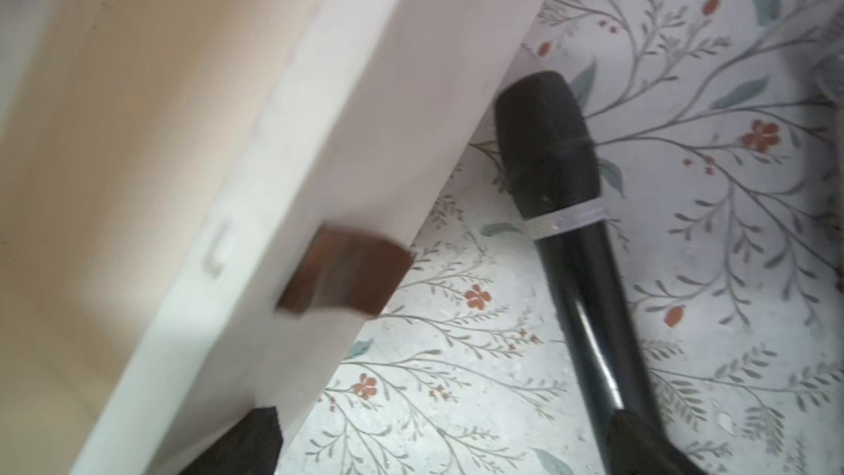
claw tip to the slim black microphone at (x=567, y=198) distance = 10.7 cm
